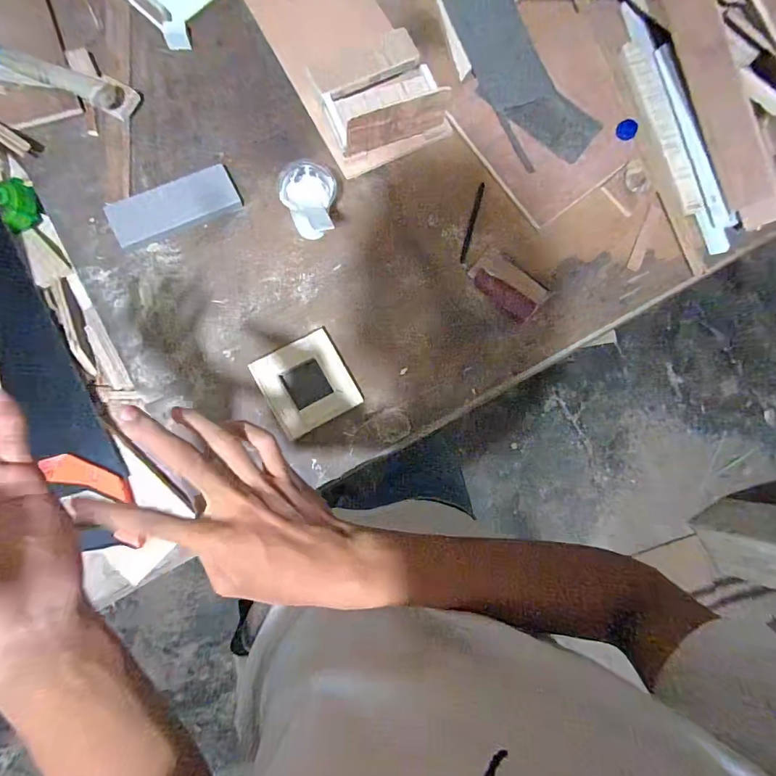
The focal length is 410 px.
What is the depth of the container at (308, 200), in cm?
55.7
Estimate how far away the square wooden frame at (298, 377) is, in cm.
55.9
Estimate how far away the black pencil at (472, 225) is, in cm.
62.5
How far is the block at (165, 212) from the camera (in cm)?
57.1
